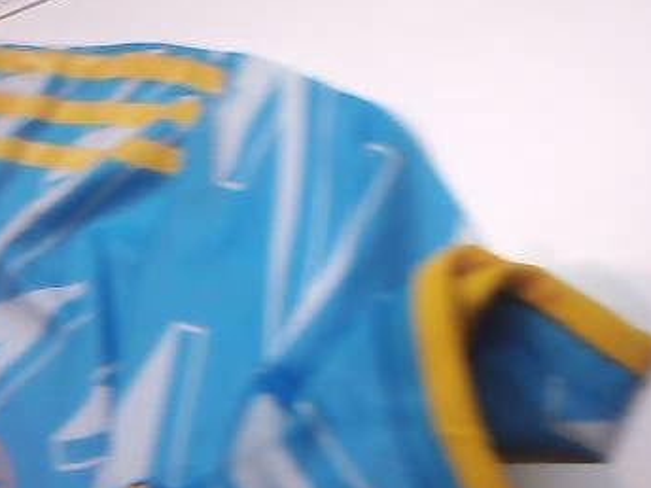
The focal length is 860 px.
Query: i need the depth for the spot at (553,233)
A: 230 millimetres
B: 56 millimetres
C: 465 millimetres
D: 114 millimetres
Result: A
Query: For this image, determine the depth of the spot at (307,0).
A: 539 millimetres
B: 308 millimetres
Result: B
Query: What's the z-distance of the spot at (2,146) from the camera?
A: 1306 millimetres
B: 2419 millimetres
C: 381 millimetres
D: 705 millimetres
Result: C
